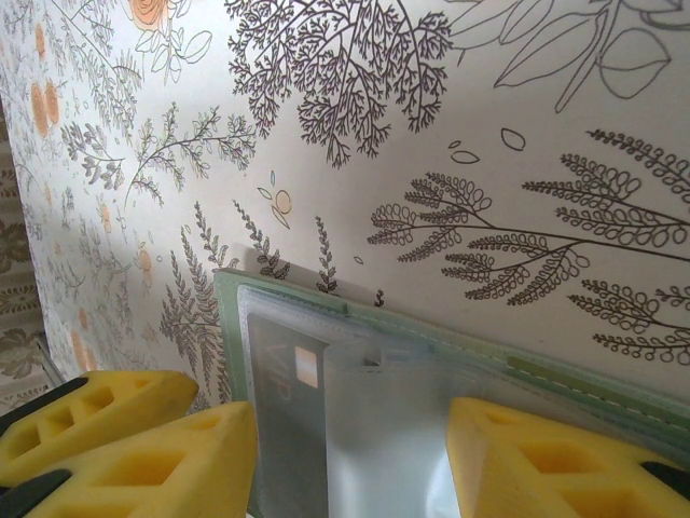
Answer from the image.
Which object lies further away from the lens, the spot at pixel column 238, row 368 or the spot at pixel column 86, row 349?
The spot at pixel column 86, row 349.

what is distance of the spot at pixel column 395, row 147 to the camera
(in mm)
Maybe 97 millimetres.

Estimate the camera's range to the spot at pixel column 431, row 38. (in mm)
Its depth is about 86 millimetres.

